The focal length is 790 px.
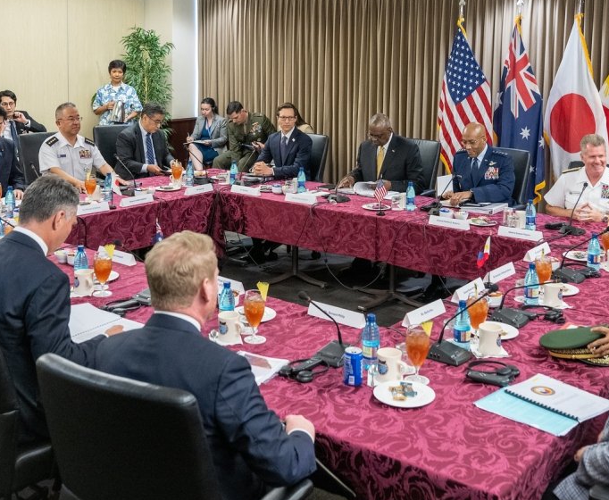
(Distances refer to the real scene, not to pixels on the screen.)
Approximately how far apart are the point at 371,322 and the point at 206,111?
20.7 ft

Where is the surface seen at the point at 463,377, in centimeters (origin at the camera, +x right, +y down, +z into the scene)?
(45, 36, 225)

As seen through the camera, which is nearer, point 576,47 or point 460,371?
point 460,371

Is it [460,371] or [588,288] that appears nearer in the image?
[460,371]

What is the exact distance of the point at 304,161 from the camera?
630 centimetres

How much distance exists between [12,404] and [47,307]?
27cm

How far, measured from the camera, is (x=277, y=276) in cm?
574

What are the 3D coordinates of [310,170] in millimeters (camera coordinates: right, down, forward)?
(47, -641, 6425)

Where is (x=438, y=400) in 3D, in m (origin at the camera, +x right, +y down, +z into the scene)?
(0.36, 0.40, 2.10)

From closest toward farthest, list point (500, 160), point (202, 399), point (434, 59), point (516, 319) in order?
1. point (202, 399)
2. point (516, 319)
3. point (500, 160)
4. point (434, 59)

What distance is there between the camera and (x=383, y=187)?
4.95m

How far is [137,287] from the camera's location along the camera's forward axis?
121 inches

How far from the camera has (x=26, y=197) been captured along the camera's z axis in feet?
7.97

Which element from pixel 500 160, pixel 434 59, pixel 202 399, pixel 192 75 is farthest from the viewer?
pixel 192 75

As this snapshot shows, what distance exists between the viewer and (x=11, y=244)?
89.0 inches

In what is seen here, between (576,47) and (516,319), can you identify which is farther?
(576,47)

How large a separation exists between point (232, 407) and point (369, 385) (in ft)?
2.22

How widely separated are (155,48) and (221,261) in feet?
12.7

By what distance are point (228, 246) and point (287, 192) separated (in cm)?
133

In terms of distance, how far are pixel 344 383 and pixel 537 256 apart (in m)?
1.71

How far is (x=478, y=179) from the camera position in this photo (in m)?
5.11

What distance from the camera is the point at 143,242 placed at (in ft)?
16.5

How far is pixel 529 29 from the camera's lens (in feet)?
22.4
